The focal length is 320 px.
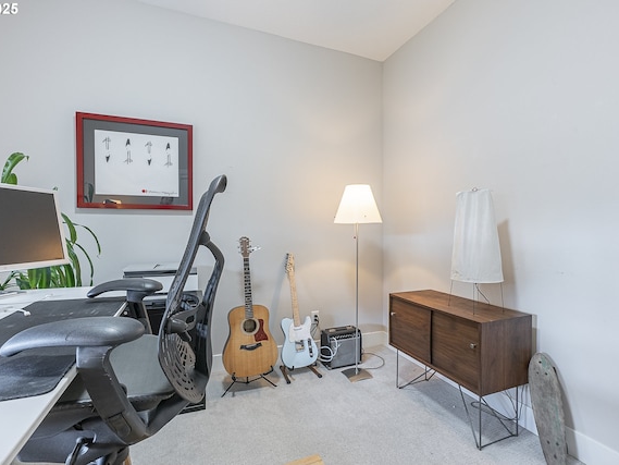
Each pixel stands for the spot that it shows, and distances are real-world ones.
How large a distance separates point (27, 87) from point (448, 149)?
289 centimetres

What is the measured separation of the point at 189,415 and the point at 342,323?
57.8 inches

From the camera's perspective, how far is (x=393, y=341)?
2.26 m

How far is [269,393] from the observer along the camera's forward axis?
218 cm

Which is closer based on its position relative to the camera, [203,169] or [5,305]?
[5,305]

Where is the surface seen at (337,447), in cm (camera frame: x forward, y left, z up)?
(165, -15, -111)

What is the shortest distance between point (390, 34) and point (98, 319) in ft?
9.55

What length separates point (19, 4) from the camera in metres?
2.09

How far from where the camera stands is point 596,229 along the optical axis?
1478 mm

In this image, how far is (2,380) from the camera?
0.68 metres

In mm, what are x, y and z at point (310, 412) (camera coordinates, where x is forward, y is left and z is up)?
(1964, -9, -1110)

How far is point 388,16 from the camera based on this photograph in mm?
2432

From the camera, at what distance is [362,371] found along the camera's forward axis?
2.51 metres

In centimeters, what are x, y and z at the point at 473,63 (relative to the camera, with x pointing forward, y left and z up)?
(213, -112, 114)

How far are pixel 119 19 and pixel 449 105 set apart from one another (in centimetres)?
246

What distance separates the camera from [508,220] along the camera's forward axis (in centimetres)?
189

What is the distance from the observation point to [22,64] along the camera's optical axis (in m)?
2.10

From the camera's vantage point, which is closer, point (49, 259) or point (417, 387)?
point (49, 259)

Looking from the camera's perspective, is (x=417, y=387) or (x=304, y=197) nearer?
(x=417, y=387)

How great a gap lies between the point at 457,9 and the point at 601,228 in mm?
1783

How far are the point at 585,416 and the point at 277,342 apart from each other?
2.01 meters
